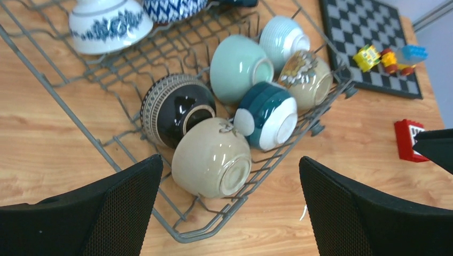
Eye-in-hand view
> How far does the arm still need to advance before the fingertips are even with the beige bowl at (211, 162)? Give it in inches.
2.6 inches.
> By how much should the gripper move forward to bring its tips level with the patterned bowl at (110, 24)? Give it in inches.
8.2 inches.
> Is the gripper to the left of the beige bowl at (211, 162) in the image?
No.
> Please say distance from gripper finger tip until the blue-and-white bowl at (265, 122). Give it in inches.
7.4 inches.
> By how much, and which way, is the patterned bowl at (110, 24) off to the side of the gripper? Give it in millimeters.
Left 157 millimeters.
